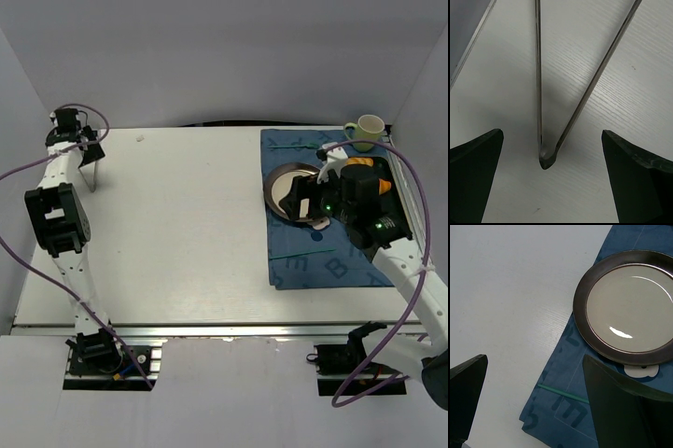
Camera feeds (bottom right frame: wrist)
Am I to the right of the thin green stick seen at (563, 393), meaning I should slide left? Write 1 for yes and 0 for no. Answer: 0
Which way should the end effector shift to line up with the round dark-rimmed plate seen at (635, 306), left or right? Answer: Right.
Tell me whether the jaws would still fall short of the round dark-rimmed plate seen at (635, 306) once pushed 0.41 m along their axis. Write 1 for yes and 0 for no. Answer: 0
